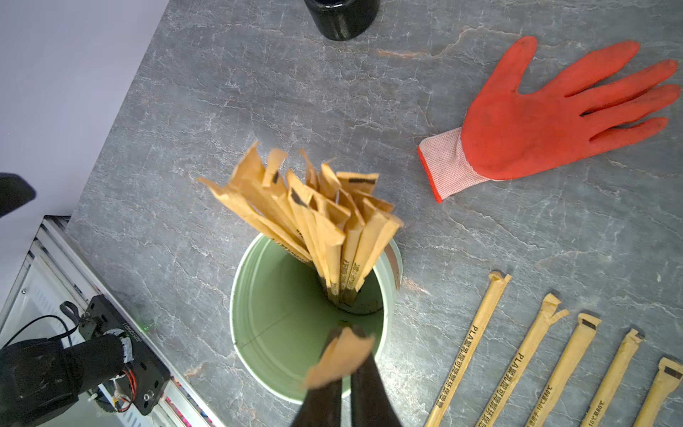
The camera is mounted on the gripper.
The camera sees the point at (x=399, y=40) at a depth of 299 mm.
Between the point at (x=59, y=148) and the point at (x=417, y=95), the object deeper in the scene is the point at (x=59, y=148).
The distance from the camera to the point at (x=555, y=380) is 229 mm.
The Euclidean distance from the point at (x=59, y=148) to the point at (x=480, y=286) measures 691 mm.
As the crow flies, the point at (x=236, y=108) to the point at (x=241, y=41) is 99 mm.
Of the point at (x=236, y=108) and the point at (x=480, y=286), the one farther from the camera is the point at (x=236, y=108).
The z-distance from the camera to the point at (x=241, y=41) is 369 mm.
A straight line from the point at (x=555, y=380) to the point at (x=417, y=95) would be 308 mm long.
